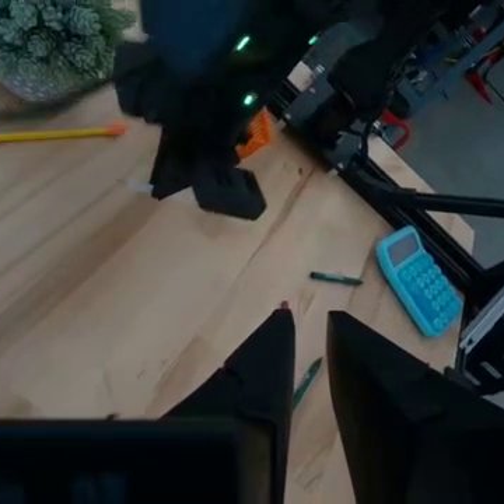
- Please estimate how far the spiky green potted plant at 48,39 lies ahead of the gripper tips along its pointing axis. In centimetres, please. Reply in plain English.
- In the pointing direction, the distance still to close between the jaws and the spiky green potted plant at 48,39 is 32.5 cm.
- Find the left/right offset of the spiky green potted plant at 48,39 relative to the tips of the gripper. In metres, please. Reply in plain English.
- Measured sideways from the fingers, the position of the spiky green potted plant at 48,39 is 0.203 m left.
